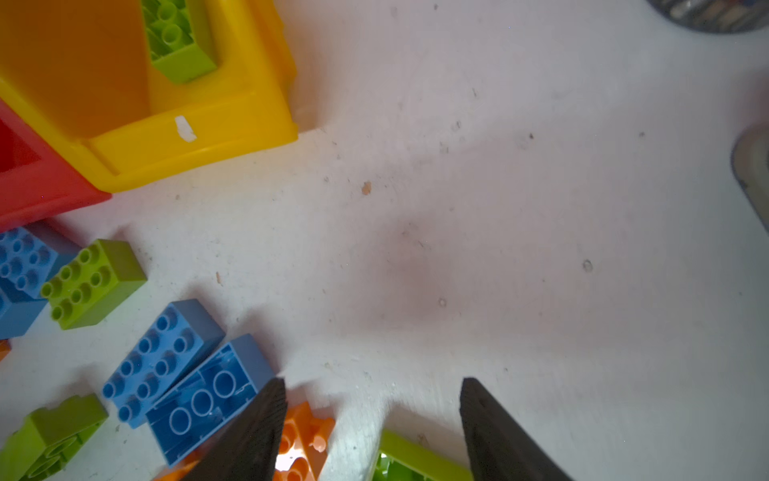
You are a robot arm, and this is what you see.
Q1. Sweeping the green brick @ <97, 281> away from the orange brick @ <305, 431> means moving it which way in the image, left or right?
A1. left

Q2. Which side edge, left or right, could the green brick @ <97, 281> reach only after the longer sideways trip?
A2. right

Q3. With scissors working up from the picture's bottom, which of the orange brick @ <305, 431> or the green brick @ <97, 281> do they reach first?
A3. the orange brick

